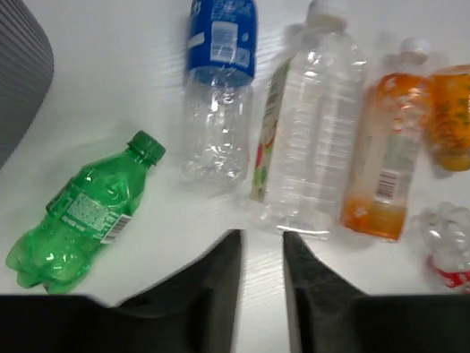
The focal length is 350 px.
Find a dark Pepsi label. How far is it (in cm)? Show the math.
Position in the image: (223, 14)
Edges: (190, 27), (256, 34)
Apparent span = √((256 - 190)² + (34 - 27)²) = 66 px
Real span ≈ 5.9 cm
Depth = focal length · real span / apparent span = 350 · 5.9 / 66 = 31.3 cm
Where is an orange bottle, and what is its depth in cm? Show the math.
Position in the image: (396, 112)
Edges: (367, 233), (413, 39)
Apparent span = √((413 - 367)² + (233 - 39)²) = 199 px
Real span ≈ 21.6 cm
Depth = focal length · real span / apparent span = 350 · 21.6 / 199 = 38.0 cm
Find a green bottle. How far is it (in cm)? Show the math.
Position in the image: (98, 202)
Edges: (27, 287), (151, 137)
Apparent span = √((151 - 27)² + (287 - 137)²) = 195 px
Real span ≈ 16.2 cm
Depth = focal length · real span / apparent span = 350 · 16.2 / 195 = 29.1 cm
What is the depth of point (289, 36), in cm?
37.6
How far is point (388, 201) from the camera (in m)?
0.361
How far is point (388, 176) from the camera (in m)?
0.360
